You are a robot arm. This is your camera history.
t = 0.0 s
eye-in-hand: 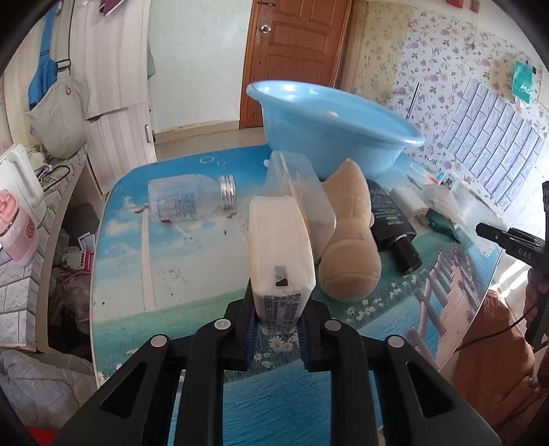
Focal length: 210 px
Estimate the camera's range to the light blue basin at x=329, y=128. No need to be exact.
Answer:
17 cm.
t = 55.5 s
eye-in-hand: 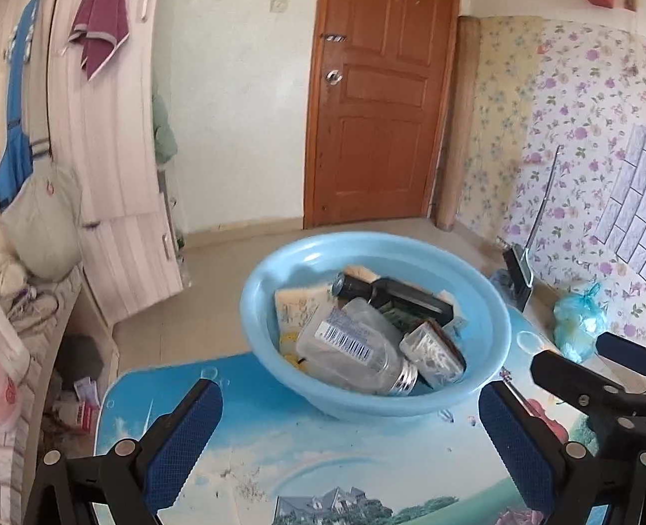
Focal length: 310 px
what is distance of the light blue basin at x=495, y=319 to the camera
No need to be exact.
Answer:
25 cm.
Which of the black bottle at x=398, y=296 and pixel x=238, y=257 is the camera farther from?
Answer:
Pixel x=238, y=257.
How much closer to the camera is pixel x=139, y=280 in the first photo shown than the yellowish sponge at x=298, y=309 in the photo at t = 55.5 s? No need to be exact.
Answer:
14 cm.
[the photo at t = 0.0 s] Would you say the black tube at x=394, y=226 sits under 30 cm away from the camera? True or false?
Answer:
True.
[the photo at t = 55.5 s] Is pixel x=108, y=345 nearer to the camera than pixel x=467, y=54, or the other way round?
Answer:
Pixel x=108, y=345.
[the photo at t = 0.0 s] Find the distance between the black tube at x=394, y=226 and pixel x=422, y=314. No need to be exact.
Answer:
9 cm.
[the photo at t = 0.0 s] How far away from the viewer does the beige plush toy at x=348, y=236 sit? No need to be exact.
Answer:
13 cm.
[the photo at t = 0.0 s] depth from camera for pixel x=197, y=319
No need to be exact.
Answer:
13 cm.
